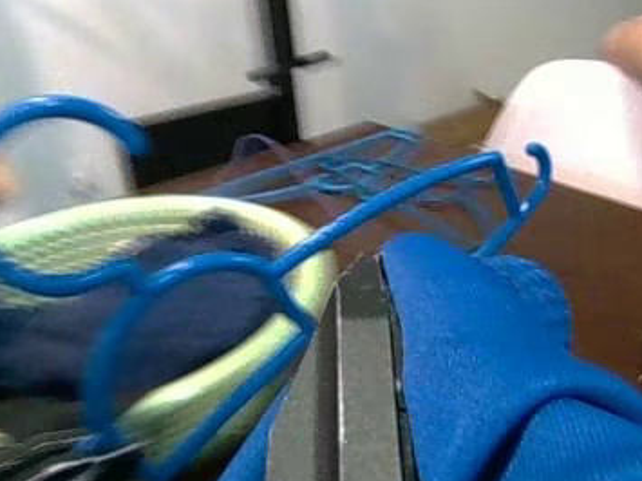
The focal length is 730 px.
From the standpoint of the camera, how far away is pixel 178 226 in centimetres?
63.0

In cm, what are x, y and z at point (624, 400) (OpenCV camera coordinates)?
(2.9, 1.5, 7.2)

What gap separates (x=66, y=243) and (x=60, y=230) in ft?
0.041

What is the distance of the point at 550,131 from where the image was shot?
0.996 meters

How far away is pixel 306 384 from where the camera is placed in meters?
0.078

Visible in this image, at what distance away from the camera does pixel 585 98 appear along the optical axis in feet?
3.169

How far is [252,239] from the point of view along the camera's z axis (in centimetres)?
59.5

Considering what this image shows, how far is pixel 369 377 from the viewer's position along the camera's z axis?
76mm

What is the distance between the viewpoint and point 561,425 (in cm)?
6.6

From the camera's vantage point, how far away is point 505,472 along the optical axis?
0.065 meters

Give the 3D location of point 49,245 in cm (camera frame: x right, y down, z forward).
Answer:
(-22.9, 0.3, 62.4)

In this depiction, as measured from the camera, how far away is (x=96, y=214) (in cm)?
64.3

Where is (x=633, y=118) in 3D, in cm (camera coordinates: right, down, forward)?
(39.3, -15.4, 91.5)
